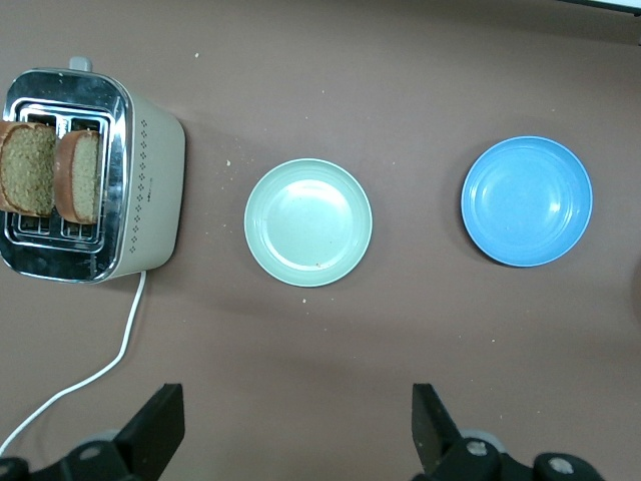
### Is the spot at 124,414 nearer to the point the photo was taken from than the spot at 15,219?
No

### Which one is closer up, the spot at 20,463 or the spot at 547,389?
The spot at 20,463

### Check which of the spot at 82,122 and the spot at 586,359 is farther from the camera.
The spot at 586,359

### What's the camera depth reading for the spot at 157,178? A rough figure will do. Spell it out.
Five hundred twenty-eight millimetres

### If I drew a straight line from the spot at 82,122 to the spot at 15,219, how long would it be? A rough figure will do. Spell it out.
One hundred forty millimetres

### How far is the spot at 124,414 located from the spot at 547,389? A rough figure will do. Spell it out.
Seven hundred eleven millimetres

